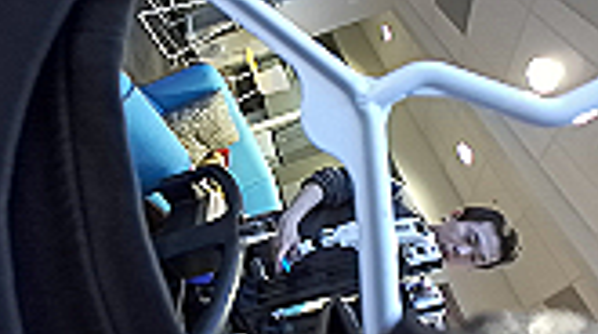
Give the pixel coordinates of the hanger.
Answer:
(364,132)

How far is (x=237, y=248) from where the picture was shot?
1.891ft

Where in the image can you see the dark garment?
[48,179]

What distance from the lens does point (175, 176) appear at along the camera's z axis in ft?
2.722

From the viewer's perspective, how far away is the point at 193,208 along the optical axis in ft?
2.597

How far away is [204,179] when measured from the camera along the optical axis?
801 millimetres

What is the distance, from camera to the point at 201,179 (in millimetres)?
798

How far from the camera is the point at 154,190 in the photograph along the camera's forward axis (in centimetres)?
84.1

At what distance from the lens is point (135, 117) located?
74.4 centimetres

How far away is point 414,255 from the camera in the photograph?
841mm
